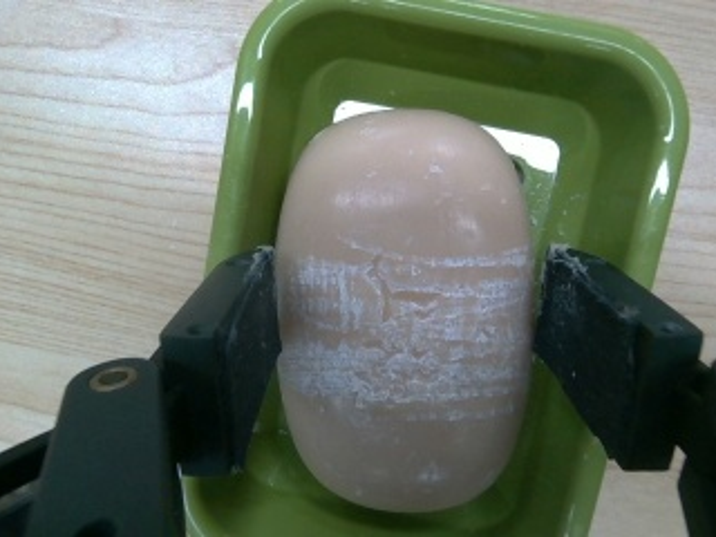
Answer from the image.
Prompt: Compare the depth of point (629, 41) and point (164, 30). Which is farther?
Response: point (164, 30)

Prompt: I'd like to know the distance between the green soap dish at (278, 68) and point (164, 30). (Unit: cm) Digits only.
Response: 5.4

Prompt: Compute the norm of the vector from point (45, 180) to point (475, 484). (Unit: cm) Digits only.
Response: 13.6

